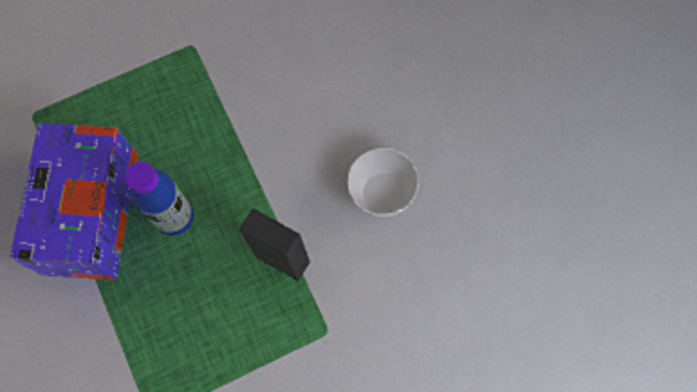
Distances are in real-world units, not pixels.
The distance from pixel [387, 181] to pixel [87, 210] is 34 cm.
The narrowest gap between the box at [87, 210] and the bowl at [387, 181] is 26 cm.
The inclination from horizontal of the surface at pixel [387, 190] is 0°.
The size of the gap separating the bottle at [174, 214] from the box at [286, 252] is 9 cm.
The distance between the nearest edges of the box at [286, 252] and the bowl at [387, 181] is 8 cm.
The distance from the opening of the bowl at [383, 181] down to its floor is 4 cm.
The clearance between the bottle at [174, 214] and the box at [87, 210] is 3 cm.
